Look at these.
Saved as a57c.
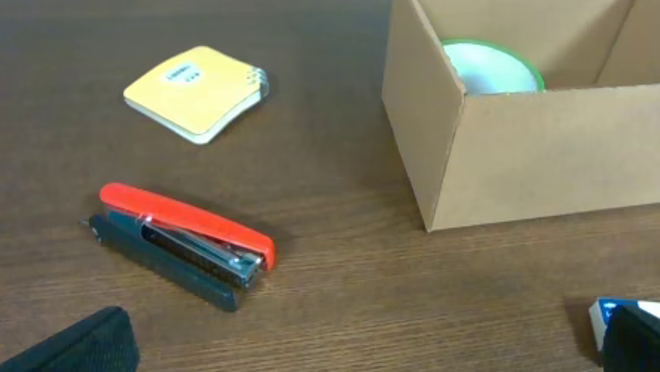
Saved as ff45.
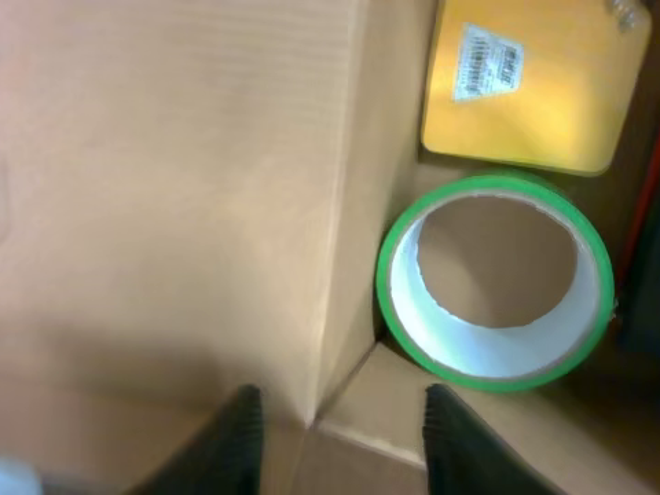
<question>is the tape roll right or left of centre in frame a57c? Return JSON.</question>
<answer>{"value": "right"}</answer>
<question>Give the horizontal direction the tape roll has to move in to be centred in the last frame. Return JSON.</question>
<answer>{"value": "left"}</answer>
